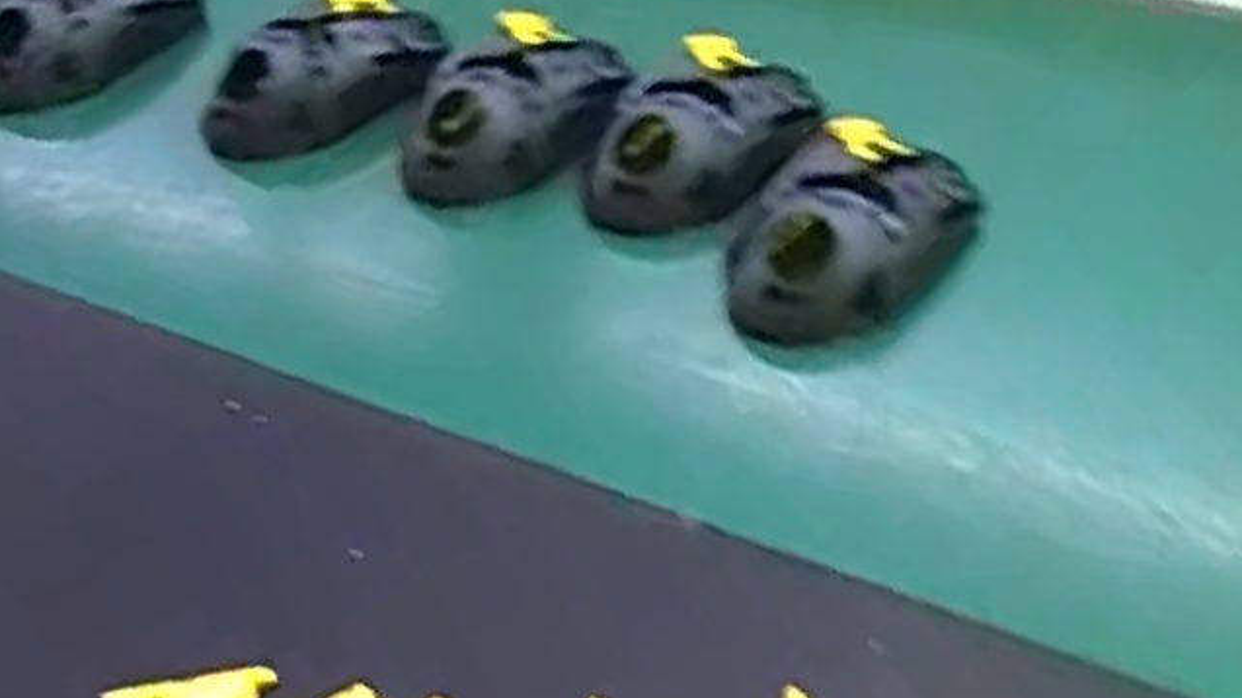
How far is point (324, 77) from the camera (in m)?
0.598
